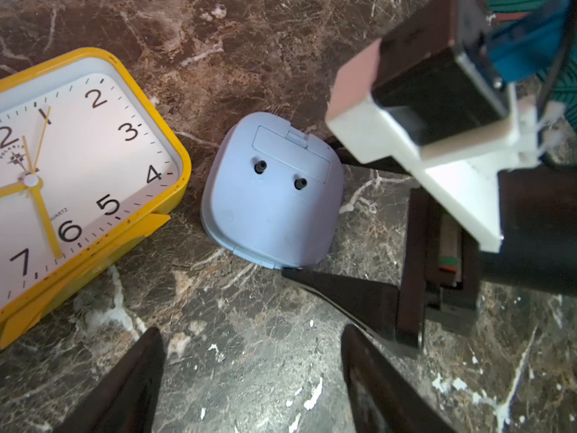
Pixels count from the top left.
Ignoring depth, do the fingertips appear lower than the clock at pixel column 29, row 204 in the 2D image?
Yes.
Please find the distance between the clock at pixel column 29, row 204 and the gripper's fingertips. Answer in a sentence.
Distance from the claw tips to the clock at pixel column 29, row 204 is estimated at 12.9 cm.
